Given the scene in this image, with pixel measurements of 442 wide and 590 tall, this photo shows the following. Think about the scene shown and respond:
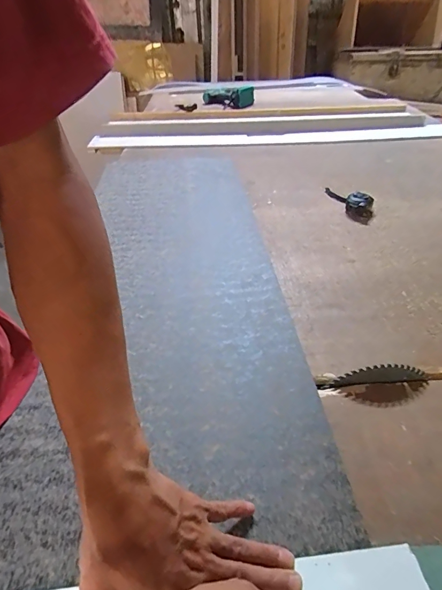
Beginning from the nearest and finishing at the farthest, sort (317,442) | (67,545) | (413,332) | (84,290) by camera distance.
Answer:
1. (84,290)
2. (67,545)
3. (317,442)
4. (413,332)

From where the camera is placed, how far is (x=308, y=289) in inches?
24.78

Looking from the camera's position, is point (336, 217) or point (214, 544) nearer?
point (214, 544)

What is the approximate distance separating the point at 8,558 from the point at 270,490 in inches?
9.70

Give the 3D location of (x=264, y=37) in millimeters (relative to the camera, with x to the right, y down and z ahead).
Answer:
(259, -1533, 2219)

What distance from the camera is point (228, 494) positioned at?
1.203 feet

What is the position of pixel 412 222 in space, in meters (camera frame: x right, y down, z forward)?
(0.403, -0.153, 0.769)

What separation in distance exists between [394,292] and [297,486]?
14.72 inches

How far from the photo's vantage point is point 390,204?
83.7 cm

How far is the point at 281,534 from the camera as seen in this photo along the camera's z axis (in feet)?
1.10

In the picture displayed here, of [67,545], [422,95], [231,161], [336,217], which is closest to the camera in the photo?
[67,545]

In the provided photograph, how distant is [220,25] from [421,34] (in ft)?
3.97

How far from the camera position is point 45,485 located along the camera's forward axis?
376 millimetres

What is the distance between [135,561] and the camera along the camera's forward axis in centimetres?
25.7

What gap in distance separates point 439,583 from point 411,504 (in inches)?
2.61

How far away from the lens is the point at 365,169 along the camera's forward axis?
1.07 metres

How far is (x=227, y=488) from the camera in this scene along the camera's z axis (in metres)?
0.37

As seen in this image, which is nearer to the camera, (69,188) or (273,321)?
(69,188)

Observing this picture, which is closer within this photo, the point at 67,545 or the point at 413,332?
the point at 67,545

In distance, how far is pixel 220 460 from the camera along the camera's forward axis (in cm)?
39.6

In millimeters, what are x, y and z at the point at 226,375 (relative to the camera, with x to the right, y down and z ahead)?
(8, 108, 486)

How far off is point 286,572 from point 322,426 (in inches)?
6.13

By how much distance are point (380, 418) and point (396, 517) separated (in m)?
0.11
